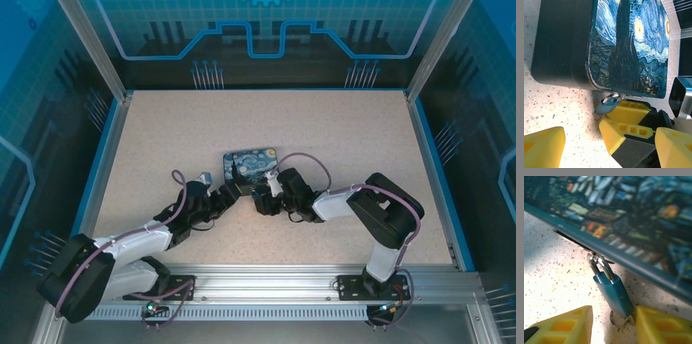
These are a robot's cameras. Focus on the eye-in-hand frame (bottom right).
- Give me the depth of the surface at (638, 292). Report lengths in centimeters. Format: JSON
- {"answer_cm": 10.1}
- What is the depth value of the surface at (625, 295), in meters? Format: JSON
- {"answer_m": 0.080}
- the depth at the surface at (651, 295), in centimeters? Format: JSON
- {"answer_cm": 9.6}
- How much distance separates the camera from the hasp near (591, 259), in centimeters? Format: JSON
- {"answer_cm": 7.4}
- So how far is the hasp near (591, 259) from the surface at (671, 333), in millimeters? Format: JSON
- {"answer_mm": 51}
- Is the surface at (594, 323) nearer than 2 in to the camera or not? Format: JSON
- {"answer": false}
